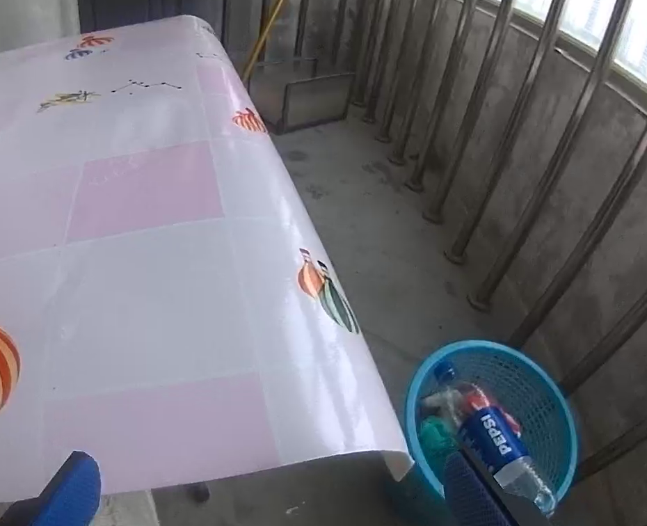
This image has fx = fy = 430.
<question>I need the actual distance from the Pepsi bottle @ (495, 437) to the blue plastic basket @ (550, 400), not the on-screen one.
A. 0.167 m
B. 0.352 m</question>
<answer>A.</answer>
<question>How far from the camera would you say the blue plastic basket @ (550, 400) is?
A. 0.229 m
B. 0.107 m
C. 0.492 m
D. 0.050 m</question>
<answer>C.</answer>
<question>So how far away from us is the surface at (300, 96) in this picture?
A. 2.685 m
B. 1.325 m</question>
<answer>B.</answer>
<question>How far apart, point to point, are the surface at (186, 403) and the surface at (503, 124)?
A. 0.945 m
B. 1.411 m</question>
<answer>A.</answer>
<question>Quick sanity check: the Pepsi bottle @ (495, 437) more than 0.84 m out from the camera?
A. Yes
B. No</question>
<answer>B.</answer>
